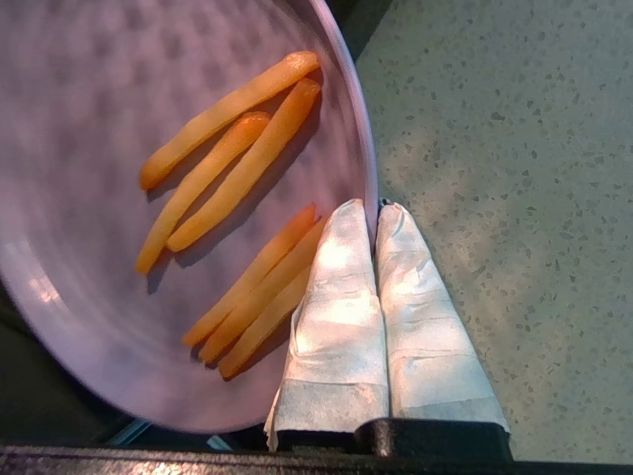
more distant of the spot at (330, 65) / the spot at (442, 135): the spot at (442, 135)
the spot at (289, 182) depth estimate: 15.8cm
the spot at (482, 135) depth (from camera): 18.5cm
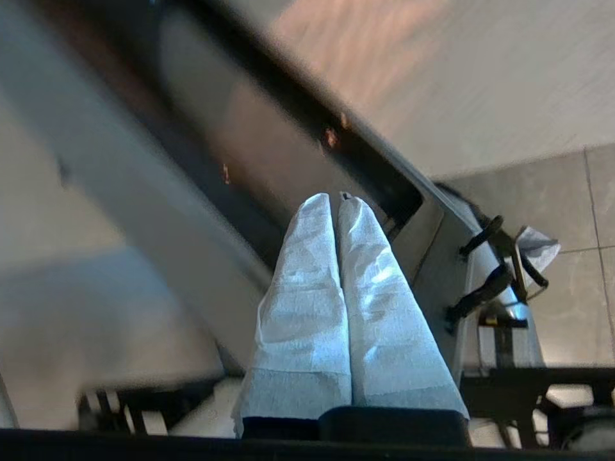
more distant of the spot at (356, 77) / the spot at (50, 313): the spot at (50, 313)
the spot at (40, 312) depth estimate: 98.6cm
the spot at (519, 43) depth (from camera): 32.0cm
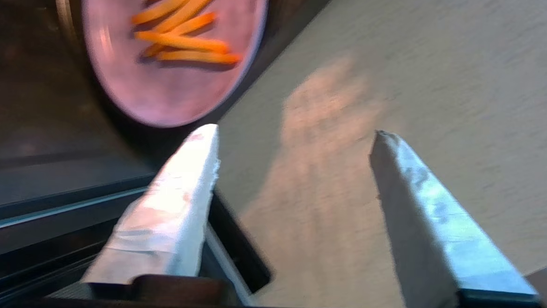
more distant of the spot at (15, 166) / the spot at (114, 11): the spot at (114, 11)
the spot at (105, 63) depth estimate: 29.5cm
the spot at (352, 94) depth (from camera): 26.3cm
